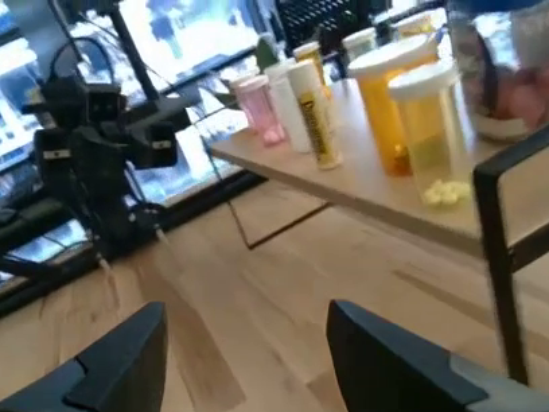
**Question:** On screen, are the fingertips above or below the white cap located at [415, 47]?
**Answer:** below

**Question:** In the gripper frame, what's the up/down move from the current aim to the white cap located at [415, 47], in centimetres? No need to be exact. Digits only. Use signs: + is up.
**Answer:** +7

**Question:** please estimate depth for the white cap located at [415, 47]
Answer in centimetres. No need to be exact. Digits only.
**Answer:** 21

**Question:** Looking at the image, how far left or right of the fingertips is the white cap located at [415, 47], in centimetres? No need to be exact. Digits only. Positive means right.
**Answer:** +9

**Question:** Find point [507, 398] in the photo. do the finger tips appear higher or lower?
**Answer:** higher

